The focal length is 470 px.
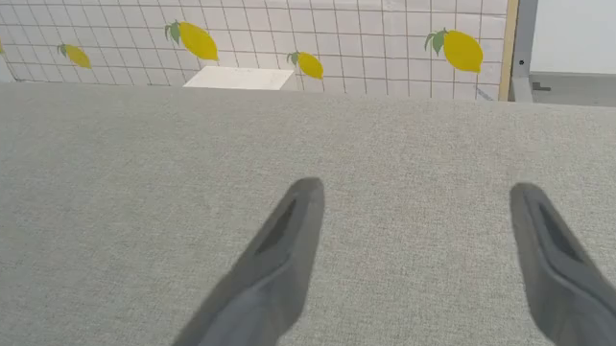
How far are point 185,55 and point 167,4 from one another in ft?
0.39

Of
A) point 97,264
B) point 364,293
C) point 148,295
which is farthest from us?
point 97,264

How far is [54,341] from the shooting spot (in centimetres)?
31.2

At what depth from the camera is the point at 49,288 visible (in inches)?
13.51

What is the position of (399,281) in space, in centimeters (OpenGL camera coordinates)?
(5.8, -6.8, -29.4)

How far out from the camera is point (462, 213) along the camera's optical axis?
0.33 metres

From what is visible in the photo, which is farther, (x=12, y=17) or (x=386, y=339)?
(x=12, y=17)

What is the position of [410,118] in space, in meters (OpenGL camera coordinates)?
(0.100, 0.053, -0.450)

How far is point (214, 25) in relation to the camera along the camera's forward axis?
1074 mm

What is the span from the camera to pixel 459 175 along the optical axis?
1.194ft

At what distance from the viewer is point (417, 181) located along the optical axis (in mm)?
368

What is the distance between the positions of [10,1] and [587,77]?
4.518 ft

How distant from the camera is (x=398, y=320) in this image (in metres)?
0.27

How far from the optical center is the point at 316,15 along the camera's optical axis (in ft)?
3.21

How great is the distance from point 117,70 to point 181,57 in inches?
7.48

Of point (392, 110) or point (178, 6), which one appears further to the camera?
point (178, 6)

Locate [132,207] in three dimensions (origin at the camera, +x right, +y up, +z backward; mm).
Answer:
(-129, -26, -392)

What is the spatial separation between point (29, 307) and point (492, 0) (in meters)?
0.83

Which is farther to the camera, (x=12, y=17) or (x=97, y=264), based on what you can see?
(x=12, y=17)

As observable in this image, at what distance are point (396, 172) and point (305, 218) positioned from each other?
11.43 inches

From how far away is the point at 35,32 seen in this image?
1247 mm

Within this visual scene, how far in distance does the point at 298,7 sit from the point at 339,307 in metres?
0.81

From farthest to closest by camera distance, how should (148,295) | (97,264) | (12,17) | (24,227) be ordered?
(12,17) > (24,227) > (97,264) > (148,295)
